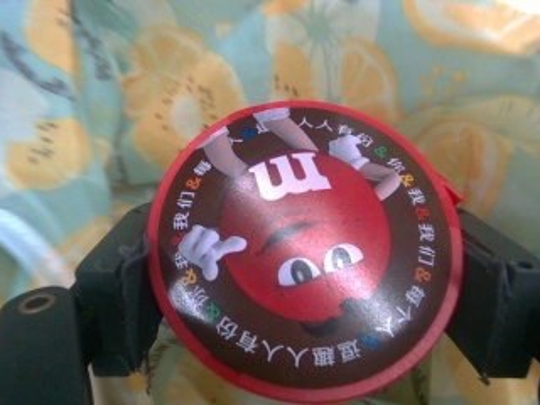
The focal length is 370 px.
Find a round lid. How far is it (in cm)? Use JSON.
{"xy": [304, 230], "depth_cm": 7.3}
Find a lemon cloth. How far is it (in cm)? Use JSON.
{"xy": [64, 90], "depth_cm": 11.0}
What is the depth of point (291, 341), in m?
0.067
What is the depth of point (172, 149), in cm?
13.3
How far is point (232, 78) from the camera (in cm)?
12.0
